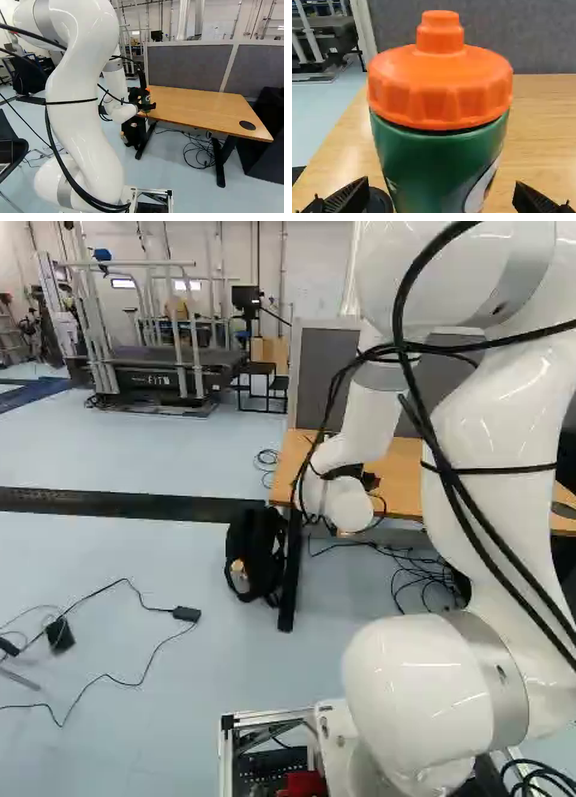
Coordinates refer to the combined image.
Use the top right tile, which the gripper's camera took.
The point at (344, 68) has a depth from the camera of 307.2 centimetres.
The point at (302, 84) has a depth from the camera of 253.8 centimetres.
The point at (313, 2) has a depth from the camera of 442.3 centimetres.
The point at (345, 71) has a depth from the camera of 294.0 centimetres.
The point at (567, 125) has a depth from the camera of 35.1 centimetres.
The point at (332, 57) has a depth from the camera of 255.8 centimetres.
